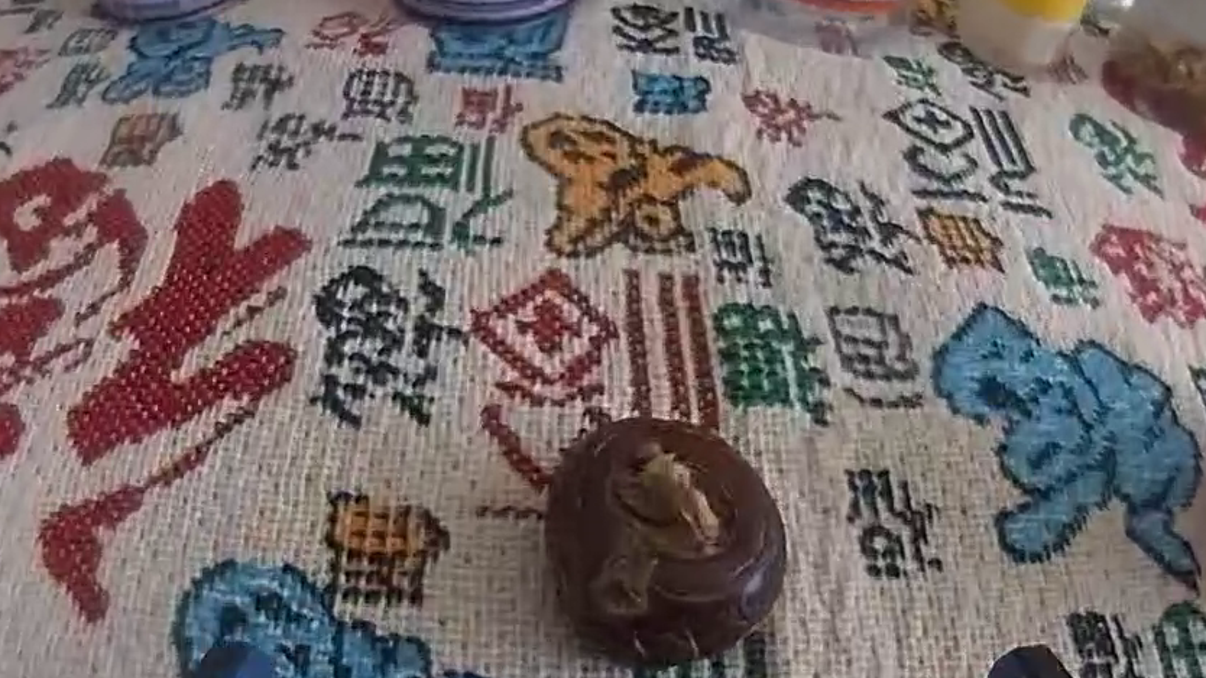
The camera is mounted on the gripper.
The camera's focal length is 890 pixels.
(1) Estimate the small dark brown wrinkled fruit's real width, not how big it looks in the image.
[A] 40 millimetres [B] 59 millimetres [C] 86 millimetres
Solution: A
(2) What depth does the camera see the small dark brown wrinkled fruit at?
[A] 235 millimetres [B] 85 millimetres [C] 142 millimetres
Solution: C
